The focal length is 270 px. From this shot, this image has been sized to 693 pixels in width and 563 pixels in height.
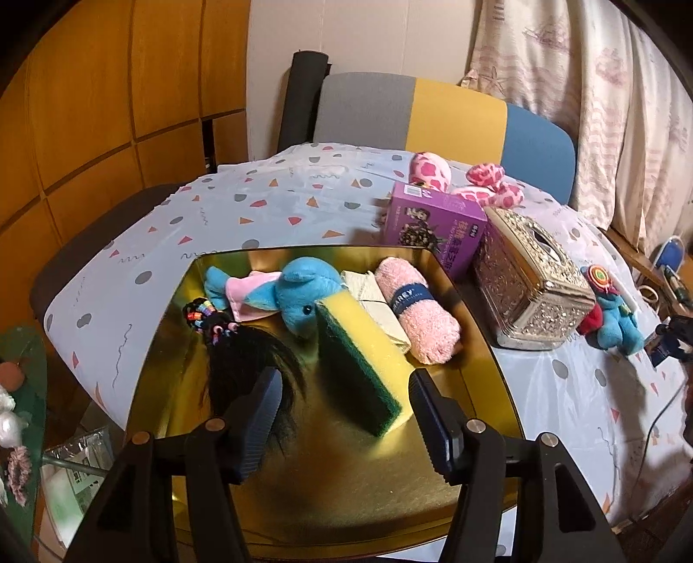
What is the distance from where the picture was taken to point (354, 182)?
56.1cm

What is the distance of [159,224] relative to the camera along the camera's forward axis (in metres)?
0.43

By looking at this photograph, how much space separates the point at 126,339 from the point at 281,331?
196 millimetres

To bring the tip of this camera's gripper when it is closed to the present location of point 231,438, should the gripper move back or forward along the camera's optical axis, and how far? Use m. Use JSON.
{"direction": "back", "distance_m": 0.062}

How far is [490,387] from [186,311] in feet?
0.91

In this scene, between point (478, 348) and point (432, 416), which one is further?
point (478, 348)

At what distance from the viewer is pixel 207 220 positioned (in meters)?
0.43

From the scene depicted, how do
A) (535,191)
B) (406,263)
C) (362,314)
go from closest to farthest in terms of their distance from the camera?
(362,314)
(406,263)
(535,191)

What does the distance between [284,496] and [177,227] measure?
1.563ft

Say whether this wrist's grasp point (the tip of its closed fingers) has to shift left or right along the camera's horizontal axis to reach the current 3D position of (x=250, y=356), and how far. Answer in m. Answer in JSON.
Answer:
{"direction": "left", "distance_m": 0.065}

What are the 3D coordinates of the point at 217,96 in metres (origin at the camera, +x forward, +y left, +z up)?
(0.847, 0.583, 0.951)

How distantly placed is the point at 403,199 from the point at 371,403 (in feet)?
0.72

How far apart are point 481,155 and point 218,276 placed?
1.00m

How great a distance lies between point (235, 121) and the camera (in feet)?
3.44

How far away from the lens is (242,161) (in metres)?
1.25

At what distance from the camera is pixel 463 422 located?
0.244 ft

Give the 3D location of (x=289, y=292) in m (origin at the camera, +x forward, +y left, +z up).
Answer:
(0.223, 0.046, 0.009)

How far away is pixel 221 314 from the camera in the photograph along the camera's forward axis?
0.23 m

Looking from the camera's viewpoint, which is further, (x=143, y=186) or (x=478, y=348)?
(x=143, y=186)

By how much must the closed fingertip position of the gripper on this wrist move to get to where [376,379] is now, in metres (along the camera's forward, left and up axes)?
(0.025, -0.020, -0.012)

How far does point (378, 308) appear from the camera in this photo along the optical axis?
26.1 cm

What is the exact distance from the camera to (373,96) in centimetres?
79.5

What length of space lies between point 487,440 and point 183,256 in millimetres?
426

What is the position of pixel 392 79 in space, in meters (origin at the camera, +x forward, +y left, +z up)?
(0.748, -0.188, 0.862)

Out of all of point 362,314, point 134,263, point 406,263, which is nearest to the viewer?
point 362,314

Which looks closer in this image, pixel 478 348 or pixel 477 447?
pixel 477 447

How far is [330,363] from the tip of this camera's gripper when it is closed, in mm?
89
